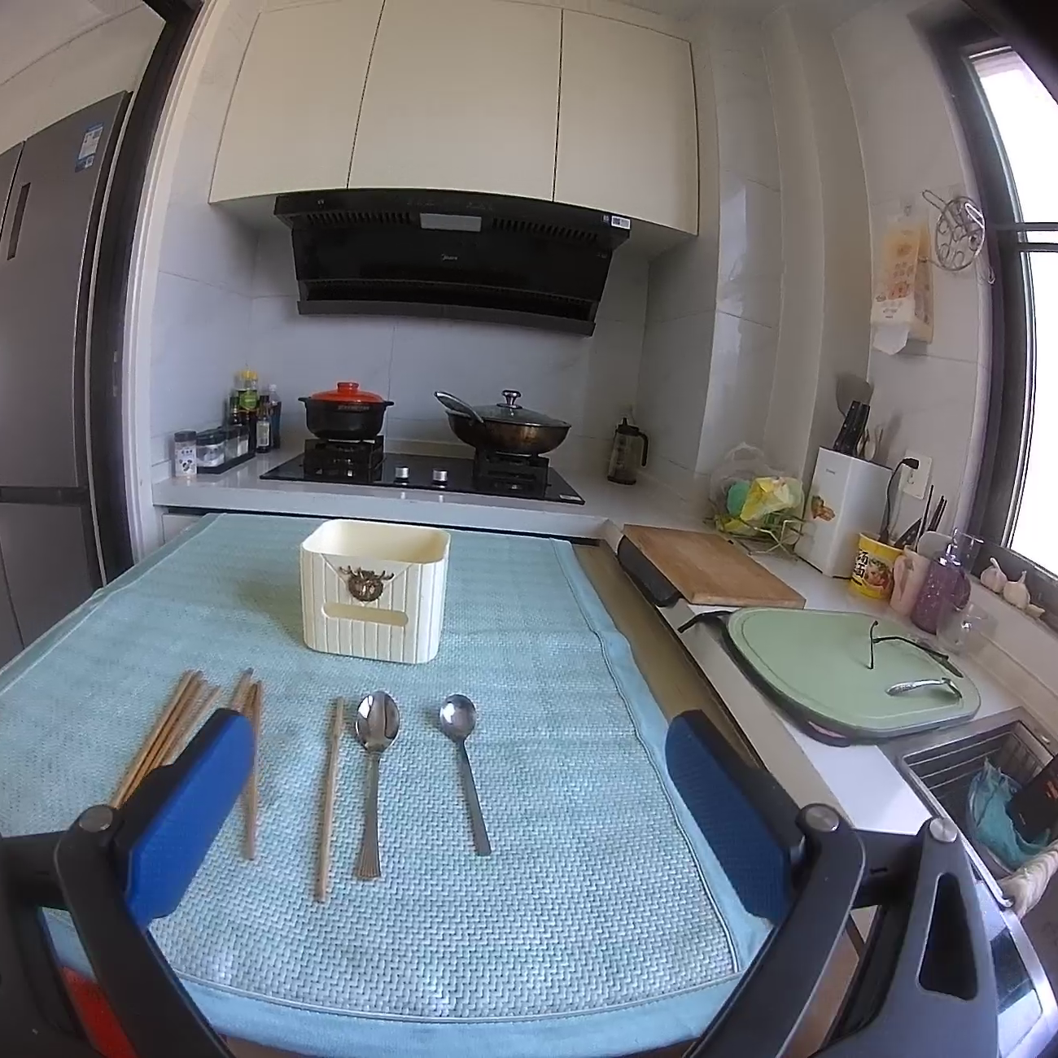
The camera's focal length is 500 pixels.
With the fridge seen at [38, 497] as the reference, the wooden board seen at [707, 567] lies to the right in the picture.
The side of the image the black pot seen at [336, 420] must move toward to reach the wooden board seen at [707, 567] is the right.
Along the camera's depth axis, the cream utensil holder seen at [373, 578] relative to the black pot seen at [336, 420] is closer.
